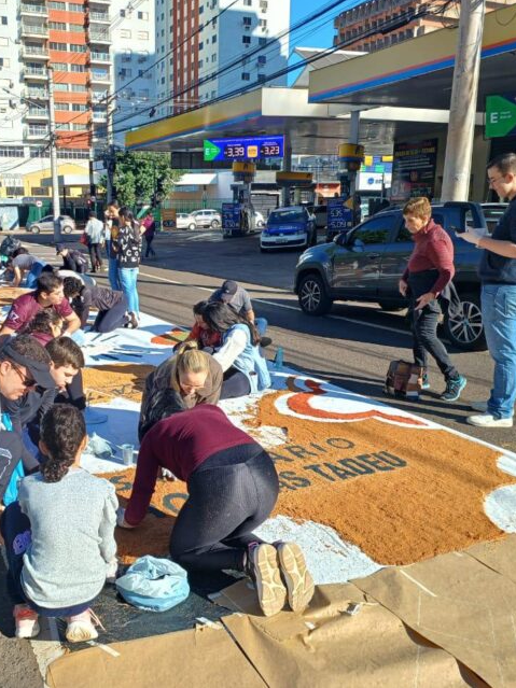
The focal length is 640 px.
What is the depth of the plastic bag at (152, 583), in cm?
291.8
